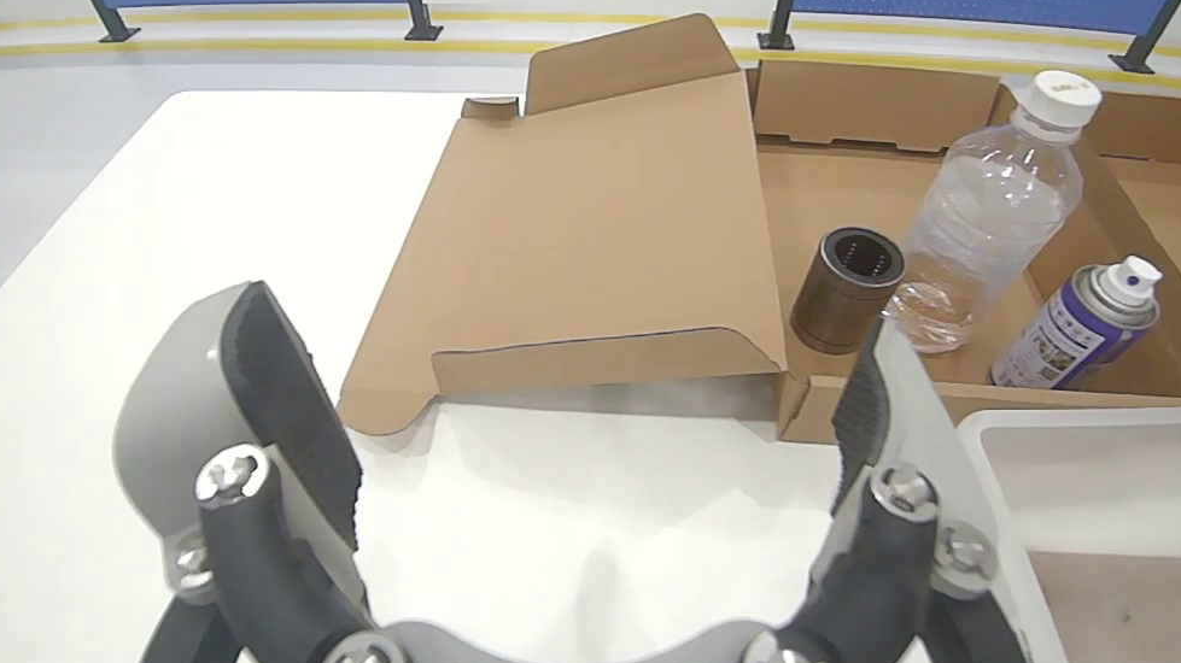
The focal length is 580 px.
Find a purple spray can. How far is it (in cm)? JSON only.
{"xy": [1082, 330], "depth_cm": 29.0}
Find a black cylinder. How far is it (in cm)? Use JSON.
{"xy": [845, 291], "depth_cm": 33.6}
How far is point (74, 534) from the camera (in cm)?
31.4
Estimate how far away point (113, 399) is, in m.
0.372
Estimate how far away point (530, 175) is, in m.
0.477
